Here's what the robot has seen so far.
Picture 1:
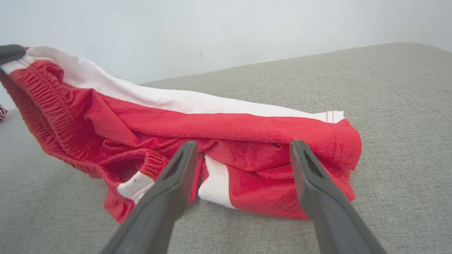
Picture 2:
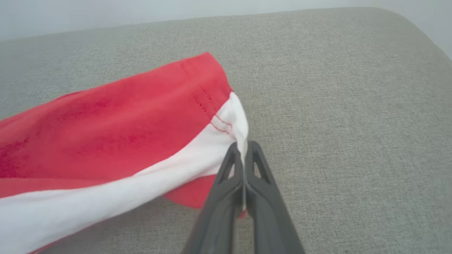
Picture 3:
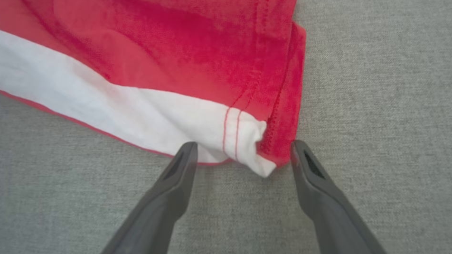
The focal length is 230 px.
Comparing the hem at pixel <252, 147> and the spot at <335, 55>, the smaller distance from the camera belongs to the hem at pixel <252, 147>.
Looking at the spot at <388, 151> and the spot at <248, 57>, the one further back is the spot at <248, 57>.
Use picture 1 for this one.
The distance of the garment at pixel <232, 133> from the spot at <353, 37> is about 21.8 inches.
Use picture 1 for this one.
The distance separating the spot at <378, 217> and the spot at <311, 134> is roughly 3.1 inches.
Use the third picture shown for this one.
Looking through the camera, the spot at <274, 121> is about 4.7 inches away.
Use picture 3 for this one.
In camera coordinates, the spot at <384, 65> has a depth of 4.8 inches.
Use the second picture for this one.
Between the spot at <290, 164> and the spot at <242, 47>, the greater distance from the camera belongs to the spot at <242, 47>.
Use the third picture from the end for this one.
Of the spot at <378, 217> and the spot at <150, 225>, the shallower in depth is the spot at <150, 225>.
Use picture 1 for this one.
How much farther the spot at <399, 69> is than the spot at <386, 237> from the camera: 6.8 inches.
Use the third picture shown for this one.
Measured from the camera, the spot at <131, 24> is 6.0 inches away.
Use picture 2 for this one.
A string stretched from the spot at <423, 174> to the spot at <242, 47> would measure 9.7 inches.
